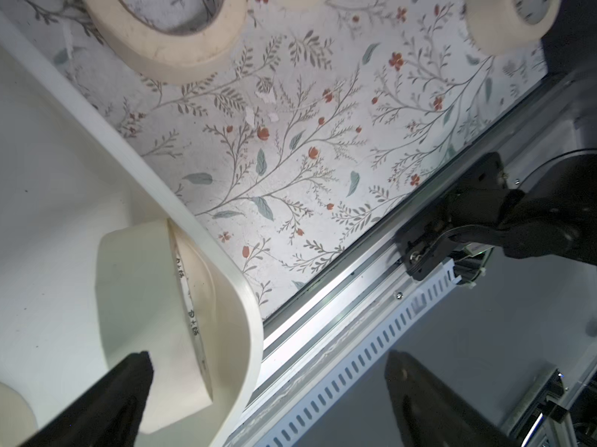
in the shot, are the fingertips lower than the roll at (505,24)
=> Yes
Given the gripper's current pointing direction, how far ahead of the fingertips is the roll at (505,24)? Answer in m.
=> About 0.301 meters
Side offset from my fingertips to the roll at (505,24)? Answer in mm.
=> Right by 284 millimeters
